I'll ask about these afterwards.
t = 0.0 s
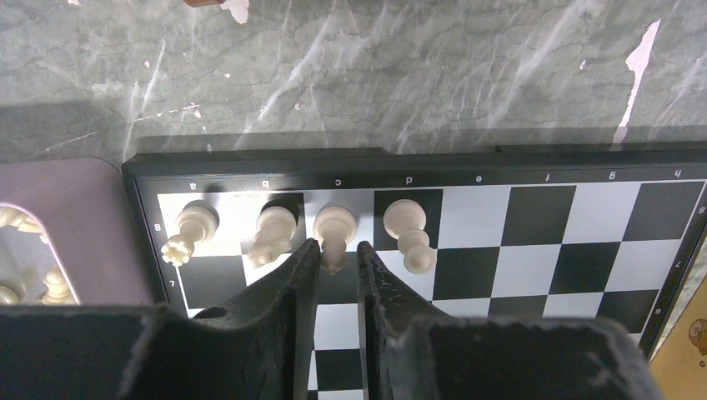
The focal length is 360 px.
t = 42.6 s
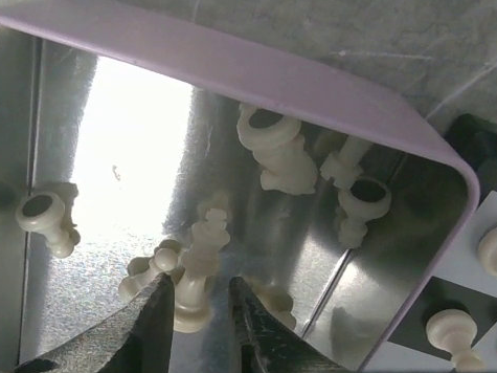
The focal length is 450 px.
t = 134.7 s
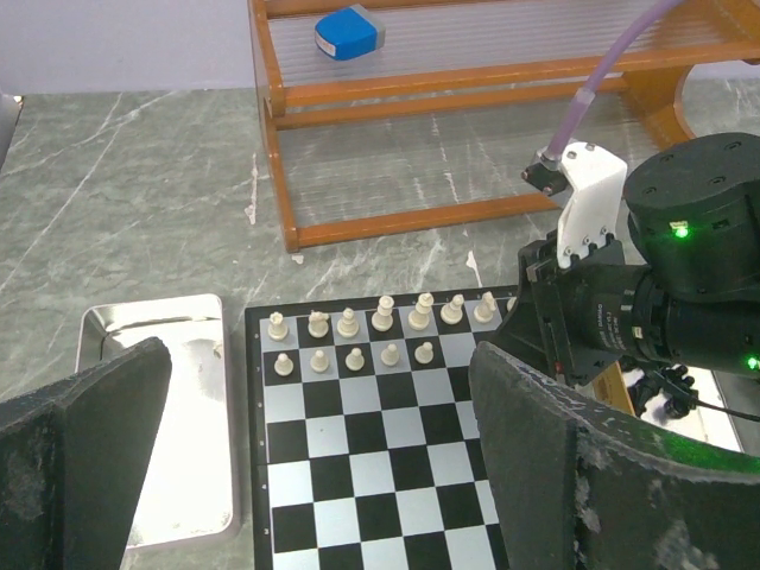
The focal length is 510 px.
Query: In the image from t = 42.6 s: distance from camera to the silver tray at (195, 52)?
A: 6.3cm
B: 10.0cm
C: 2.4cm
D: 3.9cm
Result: B: 10.0cm
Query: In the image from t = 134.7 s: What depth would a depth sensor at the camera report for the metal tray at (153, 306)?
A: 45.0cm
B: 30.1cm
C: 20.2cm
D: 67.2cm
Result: A: 45.0cm
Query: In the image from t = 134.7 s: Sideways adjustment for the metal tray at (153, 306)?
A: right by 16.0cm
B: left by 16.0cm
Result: B: left by 16.0cm
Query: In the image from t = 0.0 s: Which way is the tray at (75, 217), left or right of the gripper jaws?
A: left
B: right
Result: A: left
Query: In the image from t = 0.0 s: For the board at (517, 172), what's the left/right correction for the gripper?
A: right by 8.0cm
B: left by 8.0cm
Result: A: right by 8.0cm
